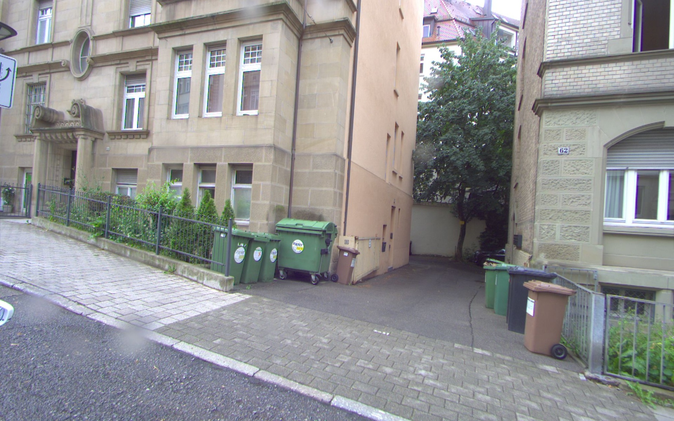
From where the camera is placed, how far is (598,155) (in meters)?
6.97

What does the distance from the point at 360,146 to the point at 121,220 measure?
6.85 meters

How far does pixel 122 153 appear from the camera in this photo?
11682mm

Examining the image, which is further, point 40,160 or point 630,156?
point 40,160

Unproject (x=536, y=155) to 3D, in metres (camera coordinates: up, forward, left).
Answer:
(1.51, 8.44, -4.82)

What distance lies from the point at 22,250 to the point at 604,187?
38.6 ft

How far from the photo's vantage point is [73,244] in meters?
8.27

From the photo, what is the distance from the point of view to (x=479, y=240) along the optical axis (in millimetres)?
25741

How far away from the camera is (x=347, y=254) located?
29.1ft

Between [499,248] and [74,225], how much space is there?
2478 centimetres

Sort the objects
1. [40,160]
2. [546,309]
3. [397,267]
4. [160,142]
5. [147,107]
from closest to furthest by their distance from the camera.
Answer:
[546,309] → [160,142] → [147,107] → [40,160] → [397,267]

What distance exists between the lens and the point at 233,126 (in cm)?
890

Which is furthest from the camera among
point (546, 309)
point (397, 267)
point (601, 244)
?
point (397, 267)

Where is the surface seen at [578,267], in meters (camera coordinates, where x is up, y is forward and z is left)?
(-0.92, 7.00, -4.84)

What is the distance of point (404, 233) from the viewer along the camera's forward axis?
18.4 m

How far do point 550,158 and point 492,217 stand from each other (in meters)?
19.3

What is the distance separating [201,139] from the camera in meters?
9.26

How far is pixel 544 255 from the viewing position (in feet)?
23.9

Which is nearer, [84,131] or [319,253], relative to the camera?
[319,253]

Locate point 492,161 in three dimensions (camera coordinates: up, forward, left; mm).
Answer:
(2948, 18250, -8107)

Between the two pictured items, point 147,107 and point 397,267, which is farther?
point 397,267

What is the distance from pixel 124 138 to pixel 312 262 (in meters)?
8.34

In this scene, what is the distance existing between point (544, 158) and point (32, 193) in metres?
15.9
